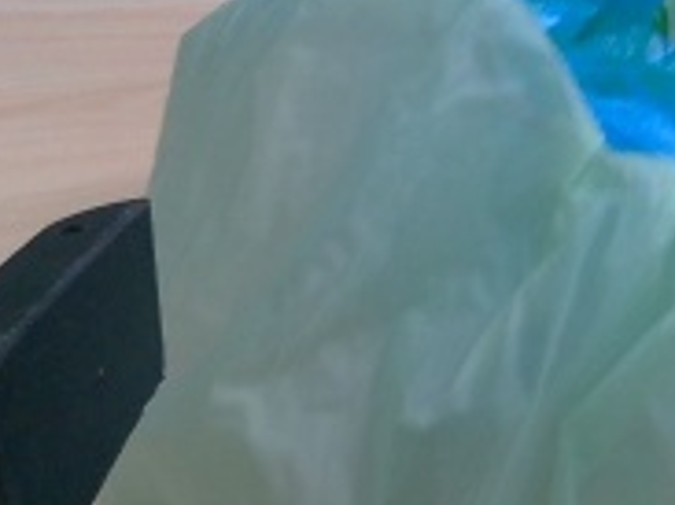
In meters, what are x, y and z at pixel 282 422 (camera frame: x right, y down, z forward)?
(-0.011, 0.033, 0.163)

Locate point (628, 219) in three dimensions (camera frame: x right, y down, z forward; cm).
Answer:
(5.3, -0.6, 14.3)

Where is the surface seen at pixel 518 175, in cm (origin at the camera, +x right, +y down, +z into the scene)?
(3.4, -1.4, 14.6)

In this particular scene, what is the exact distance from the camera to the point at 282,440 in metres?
0.163

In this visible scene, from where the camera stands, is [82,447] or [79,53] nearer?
[82,447]

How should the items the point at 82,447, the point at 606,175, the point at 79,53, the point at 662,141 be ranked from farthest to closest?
the point at 79,53 → the point at 662,141 → the point at 606,175 → the point at 82,447

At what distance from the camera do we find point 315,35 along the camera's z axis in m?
0.169

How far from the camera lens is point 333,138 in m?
0.164

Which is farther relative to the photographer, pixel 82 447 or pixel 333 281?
pixel 333 281

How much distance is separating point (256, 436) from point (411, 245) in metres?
0.050

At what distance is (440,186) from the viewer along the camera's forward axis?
150 millimetres

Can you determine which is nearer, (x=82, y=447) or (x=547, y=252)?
(x=82, y=447)

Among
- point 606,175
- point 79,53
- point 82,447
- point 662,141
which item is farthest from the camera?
point 79,53

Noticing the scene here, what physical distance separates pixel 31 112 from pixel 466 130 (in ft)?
0.910

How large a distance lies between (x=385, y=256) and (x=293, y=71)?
0.152 ft

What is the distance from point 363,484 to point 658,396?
0.196 ft

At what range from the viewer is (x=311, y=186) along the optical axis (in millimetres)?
164

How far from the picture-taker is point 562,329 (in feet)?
0.483

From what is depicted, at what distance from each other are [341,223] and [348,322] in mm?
19

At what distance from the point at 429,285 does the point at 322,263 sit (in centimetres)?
2.2

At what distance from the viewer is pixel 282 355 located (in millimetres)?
163

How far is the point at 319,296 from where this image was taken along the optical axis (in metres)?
0.159

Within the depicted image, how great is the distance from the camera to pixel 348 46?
0.544ft
